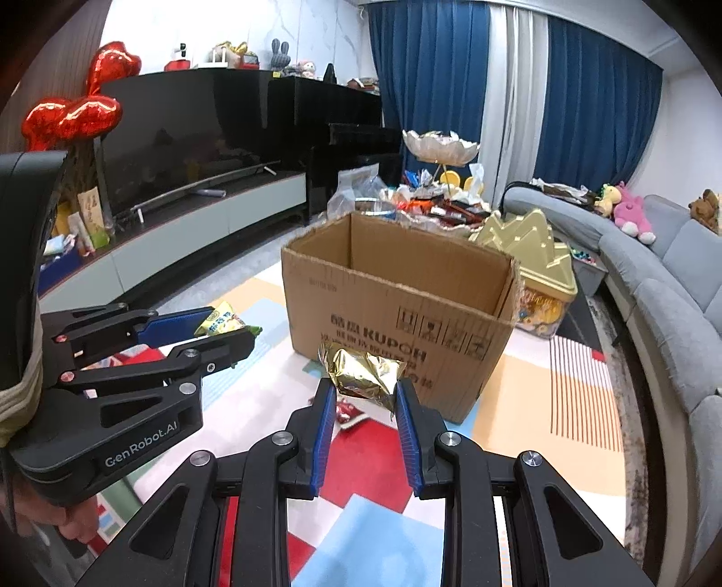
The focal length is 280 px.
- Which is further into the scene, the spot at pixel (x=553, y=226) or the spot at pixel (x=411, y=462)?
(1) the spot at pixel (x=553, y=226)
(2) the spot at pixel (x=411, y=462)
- (1)
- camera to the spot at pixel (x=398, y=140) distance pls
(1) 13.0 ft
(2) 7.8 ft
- (2)
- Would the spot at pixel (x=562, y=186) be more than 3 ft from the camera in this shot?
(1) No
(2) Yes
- (2)
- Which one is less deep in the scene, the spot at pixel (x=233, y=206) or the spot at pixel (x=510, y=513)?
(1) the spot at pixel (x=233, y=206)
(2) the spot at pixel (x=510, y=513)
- (2)
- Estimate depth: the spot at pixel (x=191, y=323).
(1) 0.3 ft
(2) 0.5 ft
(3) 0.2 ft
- (2)
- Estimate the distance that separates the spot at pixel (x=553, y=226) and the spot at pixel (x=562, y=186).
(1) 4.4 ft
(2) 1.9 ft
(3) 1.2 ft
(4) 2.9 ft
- (2)
